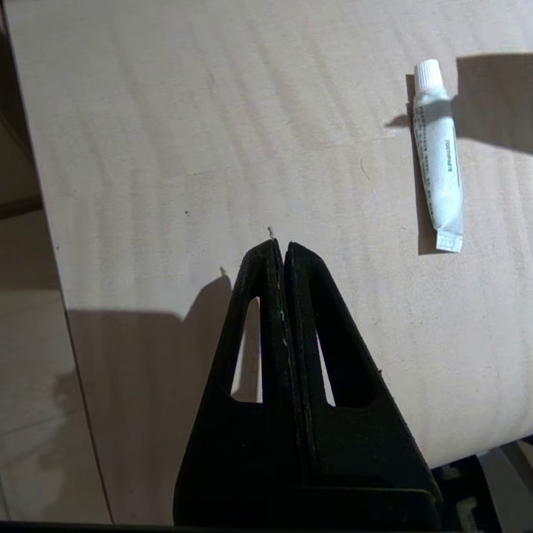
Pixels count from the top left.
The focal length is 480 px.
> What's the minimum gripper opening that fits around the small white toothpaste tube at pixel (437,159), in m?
approximately 0.014 m
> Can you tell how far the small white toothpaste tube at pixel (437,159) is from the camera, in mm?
approximately 178 mm
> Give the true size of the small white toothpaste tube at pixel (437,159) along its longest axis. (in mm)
approximately 76 mm
